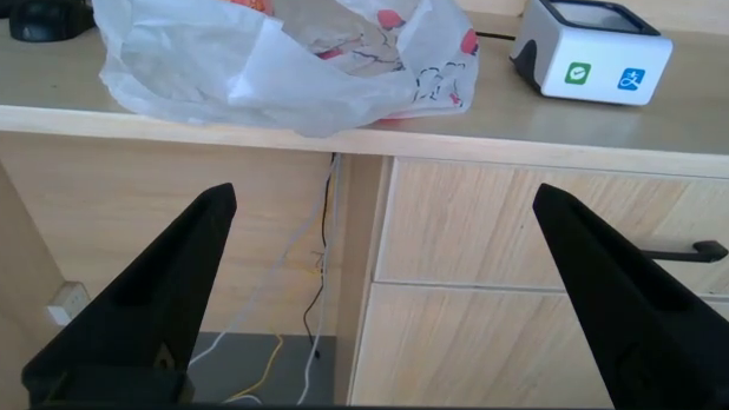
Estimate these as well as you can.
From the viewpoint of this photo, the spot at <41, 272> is 925 mm away.
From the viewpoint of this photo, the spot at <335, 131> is 237 mm away.
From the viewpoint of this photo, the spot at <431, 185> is 299 mm away.
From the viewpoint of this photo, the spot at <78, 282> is 1019 mm away.
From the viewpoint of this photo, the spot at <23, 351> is 897 mm away.
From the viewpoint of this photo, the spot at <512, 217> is 320 mm away.
